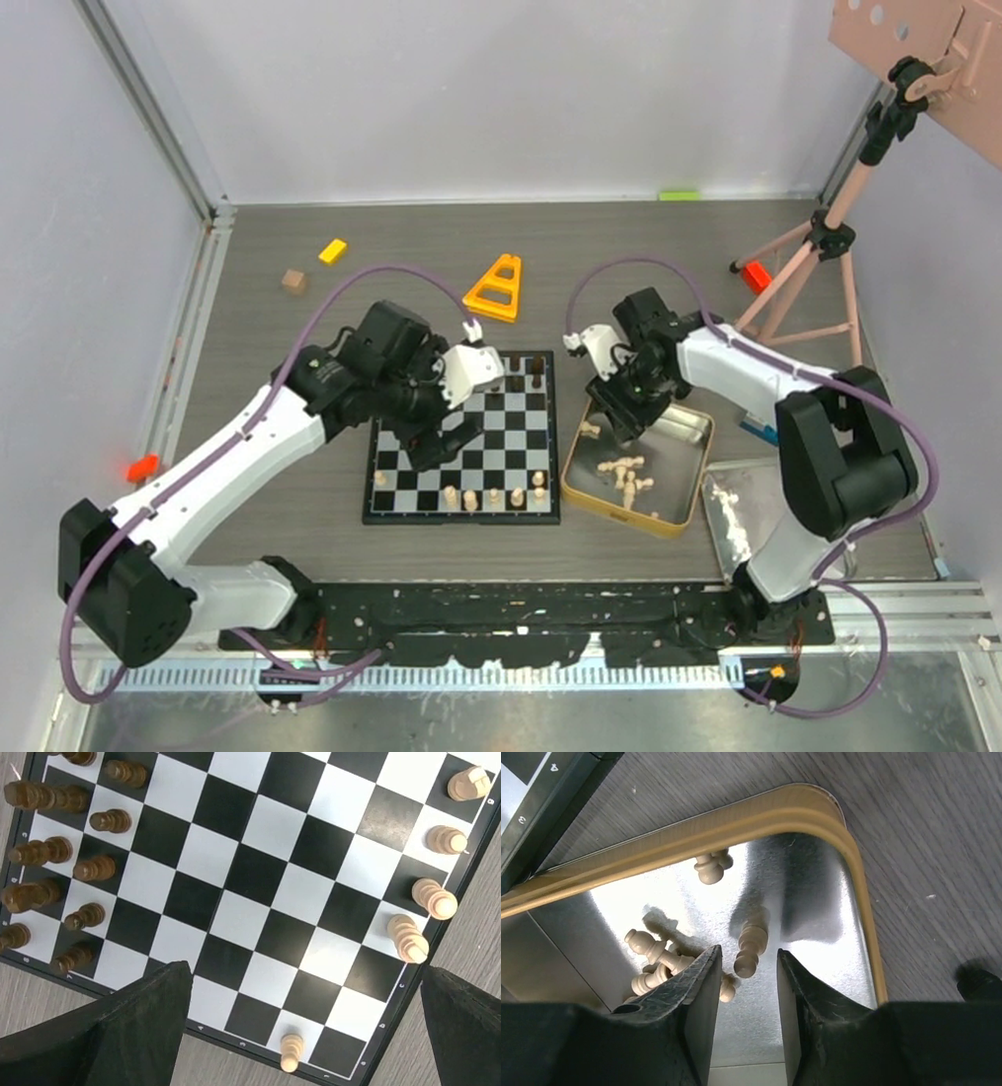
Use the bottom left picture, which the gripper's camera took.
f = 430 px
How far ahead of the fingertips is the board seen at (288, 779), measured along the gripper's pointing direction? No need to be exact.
The board seen at (288, 779): 15 cm.

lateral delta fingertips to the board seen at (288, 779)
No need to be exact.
Close to 1 cm to the left.

